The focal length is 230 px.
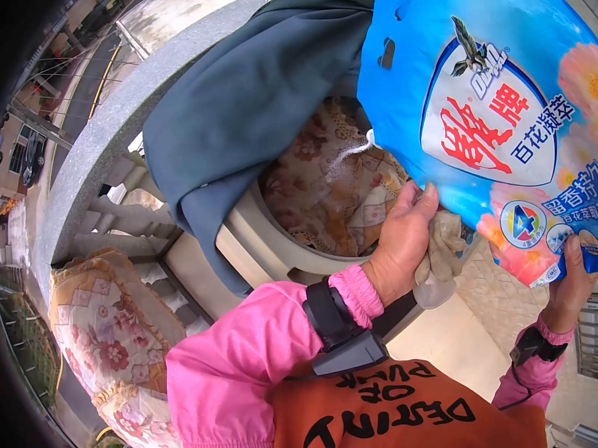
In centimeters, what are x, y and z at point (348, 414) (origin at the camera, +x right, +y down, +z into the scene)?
(3.9, 18.4, 16.1)

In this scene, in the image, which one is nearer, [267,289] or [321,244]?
[267,289]

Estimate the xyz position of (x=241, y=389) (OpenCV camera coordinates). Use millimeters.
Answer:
(-54, 138, 152)

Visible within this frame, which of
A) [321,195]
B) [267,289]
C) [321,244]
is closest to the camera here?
[267,289]

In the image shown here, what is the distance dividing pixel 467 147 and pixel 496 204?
8.0cm

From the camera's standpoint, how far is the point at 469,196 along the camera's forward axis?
0.636 feet

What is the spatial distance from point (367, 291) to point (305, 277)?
11.9cm

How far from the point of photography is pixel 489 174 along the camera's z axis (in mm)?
145

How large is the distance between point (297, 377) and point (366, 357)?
0.094 metres

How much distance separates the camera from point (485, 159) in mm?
136

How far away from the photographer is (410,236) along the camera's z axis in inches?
7.50

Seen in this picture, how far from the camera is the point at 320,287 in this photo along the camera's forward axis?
0.211 m

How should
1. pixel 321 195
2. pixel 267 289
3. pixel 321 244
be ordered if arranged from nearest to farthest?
1. pixel 267 289
2. pixel 321 244
3. pixel 321 195

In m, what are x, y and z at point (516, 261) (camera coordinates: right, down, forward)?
(0.213, 0.038, 0.149)

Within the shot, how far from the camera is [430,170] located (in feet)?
0.686

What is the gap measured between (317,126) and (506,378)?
28.51 inches

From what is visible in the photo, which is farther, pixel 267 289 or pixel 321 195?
pixel 321 195

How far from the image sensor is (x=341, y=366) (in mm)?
177

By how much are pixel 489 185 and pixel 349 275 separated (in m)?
0.166

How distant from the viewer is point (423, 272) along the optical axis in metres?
0.180

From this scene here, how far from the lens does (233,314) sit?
0.211 metres

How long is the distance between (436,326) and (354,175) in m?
1.281
